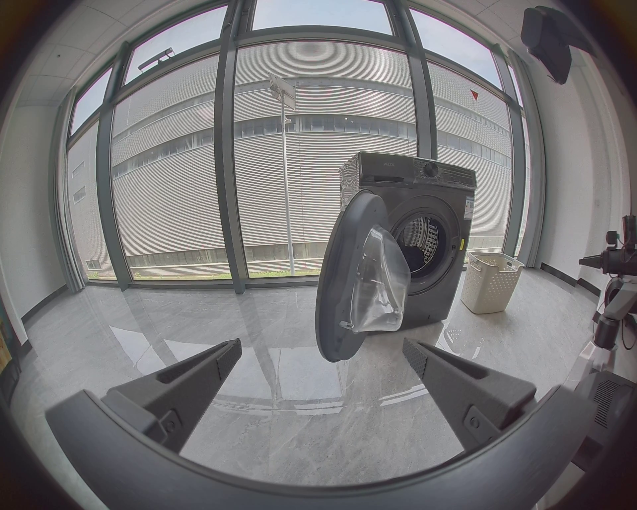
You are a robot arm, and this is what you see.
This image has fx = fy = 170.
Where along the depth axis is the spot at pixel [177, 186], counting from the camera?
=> The depth of the spot at pixel [177, 186] is 1071 millimeters.
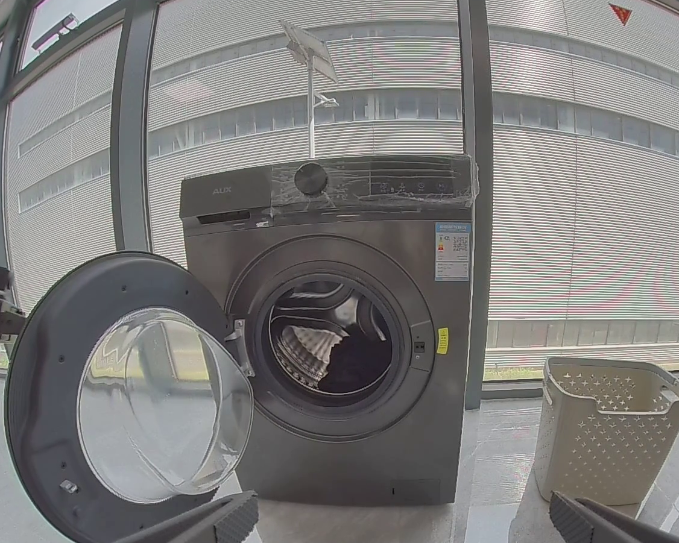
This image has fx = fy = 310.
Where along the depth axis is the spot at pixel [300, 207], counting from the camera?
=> The depth of the spot at pixel [300, 207] is 593 millimeters.
